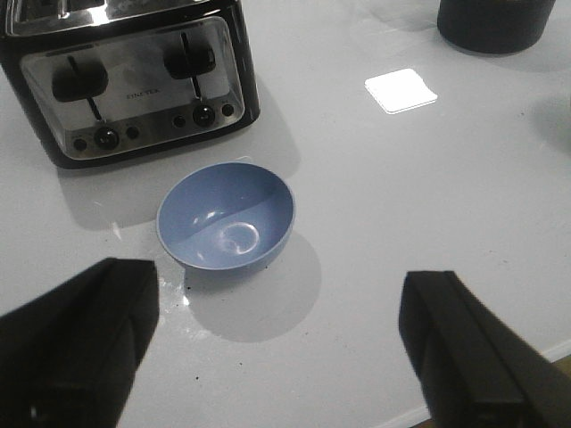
The point at (x=532, y=393) sits 7.1 cm from the camera.
The point at (x=154, y=128) sits 52.6 cm from the camera.
The point at (x=278, y=132) sits 58.0 cm from the camera.
The point at (x=82, y=311) sits 8.8 cm from the camera.
The point at (x=445, y=300) sits 9.7 cm from the camera.
The point at (x=340, y=159) sits 53.9 cm from the camera.
Straight-line distance, the point at (x=335, y=94) to the point at (x=532, y=393): 58.2 cm.
